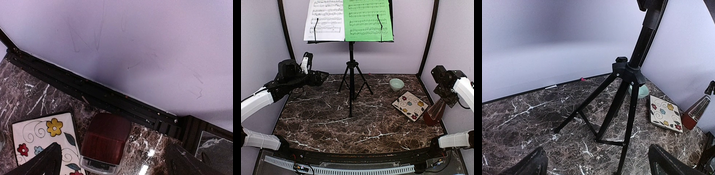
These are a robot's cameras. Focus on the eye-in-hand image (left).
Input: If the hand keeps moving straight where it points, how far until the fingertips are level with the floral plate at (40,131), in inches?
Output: approximately 5.5 inches
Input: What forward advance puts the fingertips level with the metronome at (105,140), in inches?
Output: approximately 0.5 inches
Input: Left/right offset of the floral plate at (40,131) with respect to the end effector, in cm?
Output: left: 19.5 centimetres
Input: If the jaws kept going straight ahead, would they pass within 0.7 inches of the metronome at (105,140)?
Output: yes
